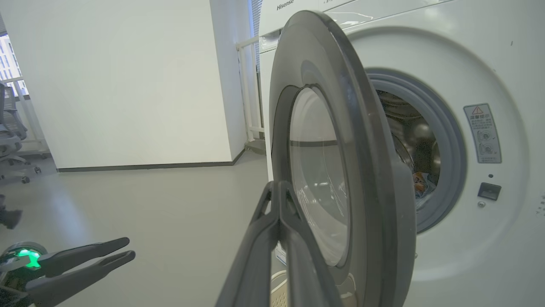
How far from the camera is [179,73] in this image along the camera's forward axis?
57.46 inches

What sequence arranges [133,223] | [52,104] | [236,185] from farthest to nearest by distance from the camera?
1. [52,104]
2. [236,185]
3. [133,223]

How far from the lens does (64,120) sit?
1.695m

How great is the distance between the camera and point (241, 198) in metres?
1.172

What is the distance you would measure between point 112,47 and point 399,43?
1880mm

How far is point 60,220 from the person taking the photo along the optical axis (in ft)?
3.430

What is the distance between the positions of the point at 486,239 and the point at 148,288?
0.848 metres

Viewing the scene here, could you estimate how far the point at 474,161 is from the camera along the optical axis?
268 millimetres

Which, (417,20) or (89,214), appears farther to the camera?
(89,214)

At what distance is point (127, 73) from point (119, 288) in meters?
1.455

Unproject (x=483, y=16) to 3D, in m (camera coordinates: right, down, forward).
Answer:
(0.236, -0.154, 0.217)

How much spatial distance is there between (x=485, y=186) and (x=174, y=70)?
5.454 feet

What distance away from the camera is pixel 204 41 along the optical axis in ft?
4.509

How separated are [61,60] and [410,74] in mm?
2293

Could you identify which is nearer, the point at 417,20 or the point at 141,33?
the point at 417,20

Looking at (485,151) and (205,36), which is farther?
(205,36)

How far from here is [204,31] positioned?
135.7cm

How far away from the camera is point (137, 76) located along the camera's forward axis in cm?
150.1

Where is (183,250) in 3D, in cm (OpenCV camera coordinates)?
(-34.6, 37.9, 80.4)

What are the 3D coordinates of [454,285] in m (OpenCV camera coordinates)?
(0.281, 0.205, 0.308)

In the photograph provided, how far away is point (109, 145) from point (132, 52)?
2.572 ft

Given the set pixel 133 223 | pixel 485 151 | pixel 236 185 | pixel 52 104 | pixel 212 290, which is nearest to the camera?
pixel 485 151

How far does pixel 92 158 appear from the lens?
5.781 feet
